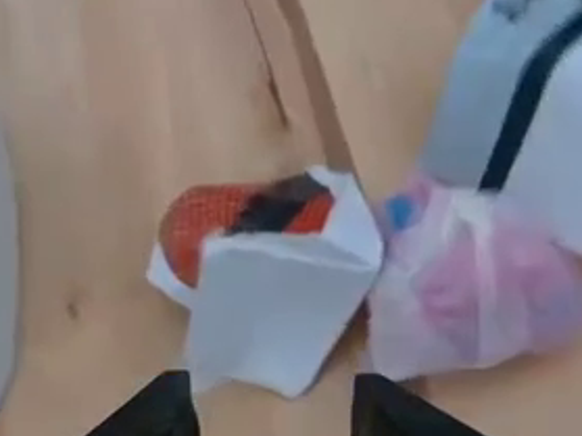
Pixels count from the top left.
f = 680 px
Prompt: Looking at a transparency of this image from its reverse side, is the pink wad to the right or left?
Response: left

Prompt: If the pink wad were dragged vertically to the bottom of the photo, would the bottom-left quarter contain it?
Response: no

